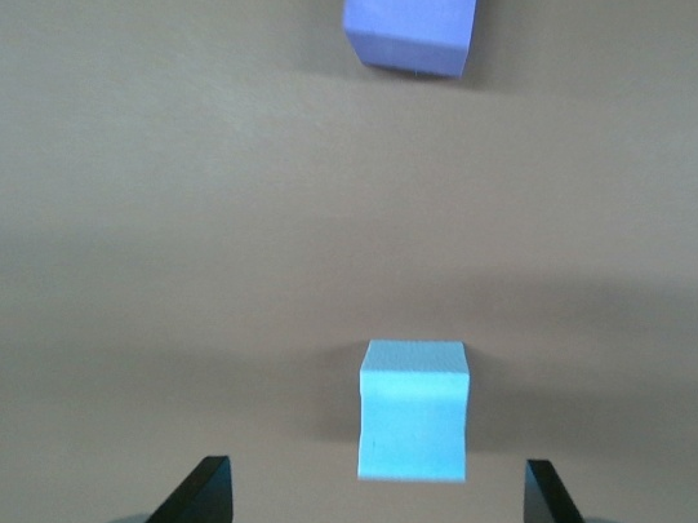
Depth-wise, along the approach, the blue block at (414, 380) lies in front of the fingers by 102 mm.
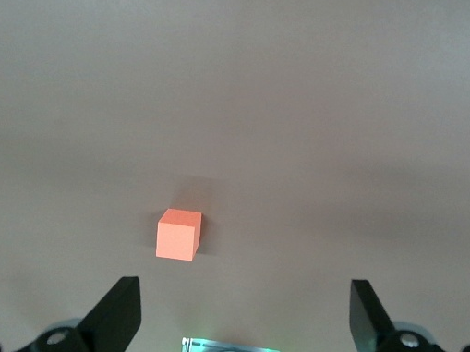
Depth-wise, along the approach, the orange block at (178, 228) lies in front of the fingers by 403 mm.
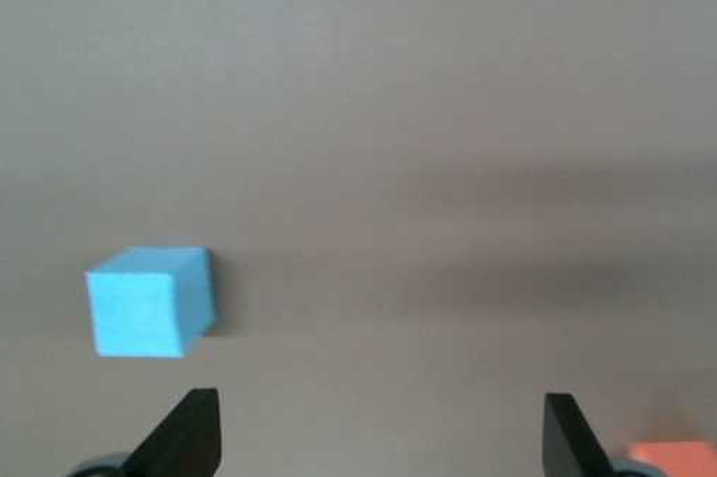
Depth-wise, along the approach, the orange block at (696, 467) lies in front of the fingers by 239 mm.
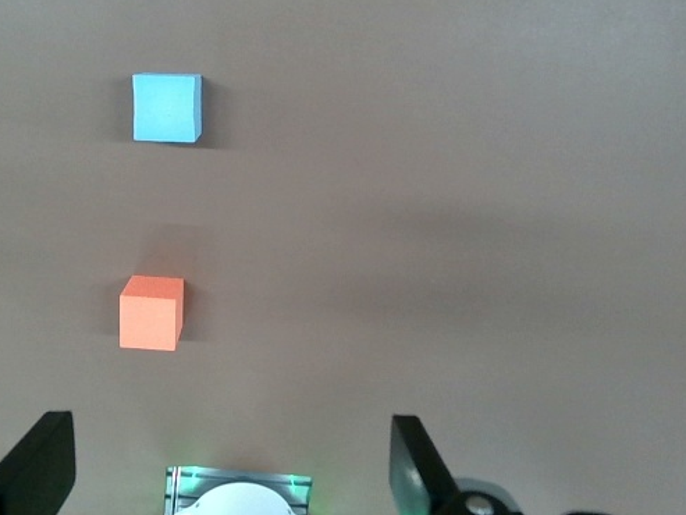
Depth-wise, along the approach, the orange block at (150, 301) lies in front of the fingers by 404 mm.
